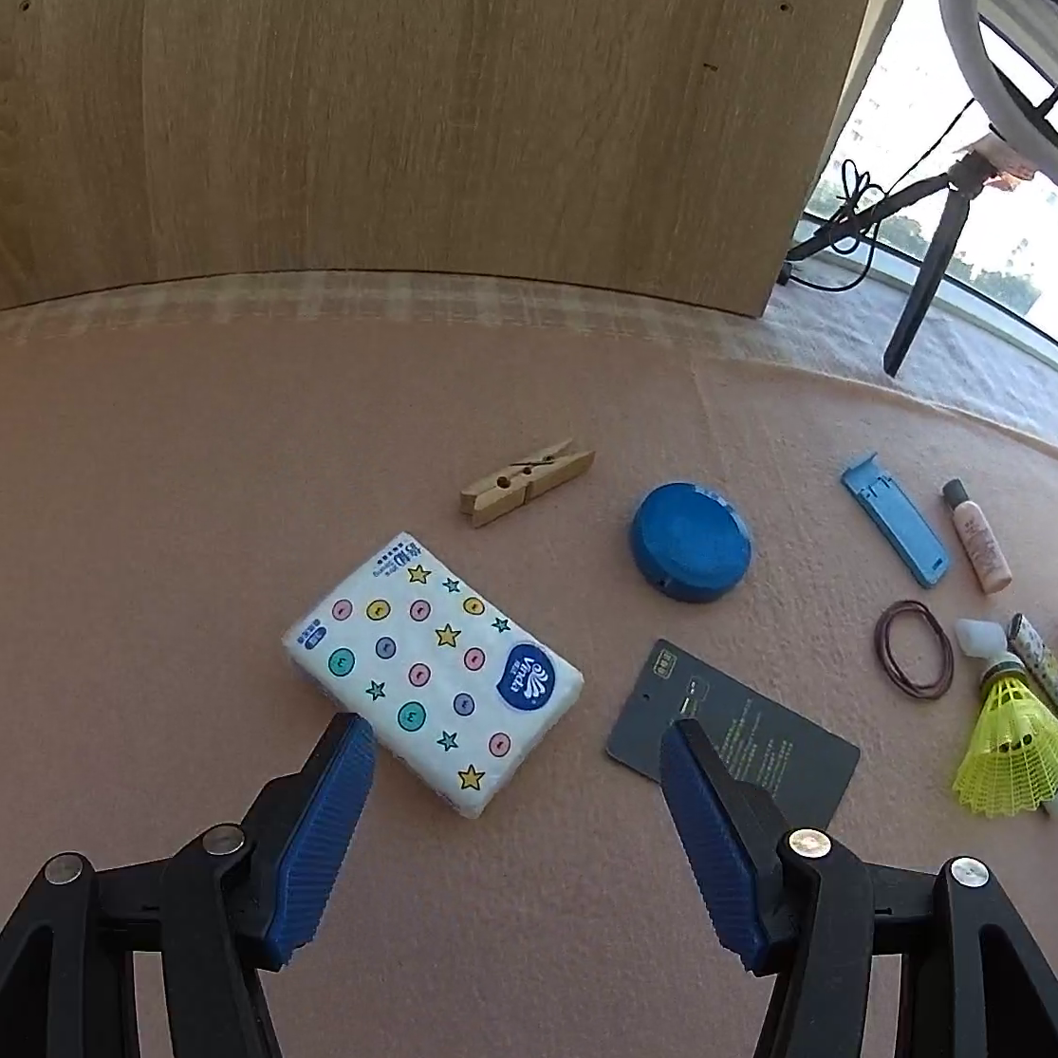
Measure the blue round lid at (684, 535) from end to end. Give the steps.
Physical size ≈ 4.5 cm
Edge pixels: (652, 489), (725, 594)
Size in pixels = √((725 - 652)² + (594 - 489)²) = 128 px
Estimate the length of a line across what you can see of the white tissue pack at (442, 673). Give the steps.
Physical size ≈ 6.5 cm
Edge pixels: (338, 583), (532, 751)
Size in pixels = √((532 - 338)² + (751 - 583)²) = 257 px
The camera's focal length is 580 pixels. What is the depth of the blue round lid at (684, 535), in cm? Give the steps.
Distance from the camera = focal length × physical size / size in pixels = 580 × 4.5 / 128 = 20.4 cm
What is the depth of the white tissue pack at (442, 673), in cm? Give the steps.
Distance from the camera = focal length × physical size / size in pixels = 580 × 6.5 / 257 = 14.7 cm
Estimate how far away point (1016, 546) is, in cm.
26.3
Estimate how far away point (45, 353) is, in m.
0.198
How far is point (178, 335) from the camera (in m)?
0.211
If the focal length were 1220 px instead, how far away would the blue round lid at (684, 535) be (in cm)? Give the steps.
Distance from the camera = focal length × physical size / size in pixels = 1220 × 4.5 / 128 = 42.9 cm
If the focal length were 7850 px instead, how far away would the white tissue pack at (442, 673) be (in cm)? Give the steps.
Distance from the camera = focal length × physical size / size in pixels = 7850 × 6.5 / 257 = 198.5 cm
